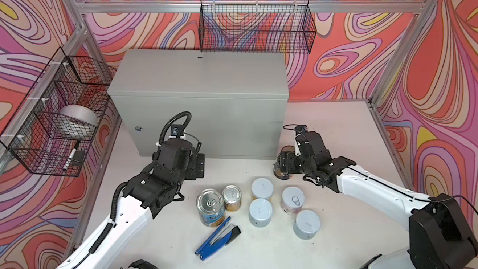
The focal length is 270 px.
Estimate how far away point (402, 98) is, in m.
1.085
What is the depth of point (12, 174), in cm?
66.9
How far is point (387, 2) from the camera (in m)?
0.944
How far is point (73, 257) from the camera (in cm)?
42.5
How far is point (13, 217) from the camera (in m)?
0.666
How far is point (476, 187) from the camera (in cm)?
74.2
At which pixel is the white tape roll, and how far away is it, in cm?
(73, 120), 70.4 cm
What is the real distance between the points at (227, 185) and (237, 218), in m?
0.118
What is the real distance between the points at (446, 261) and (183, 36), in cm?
99.6
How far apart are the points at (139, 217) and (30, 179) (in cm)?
45.1
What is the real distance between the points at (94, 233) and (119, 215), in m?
0.046
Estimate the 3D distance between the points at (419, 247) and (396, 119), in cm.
80.2
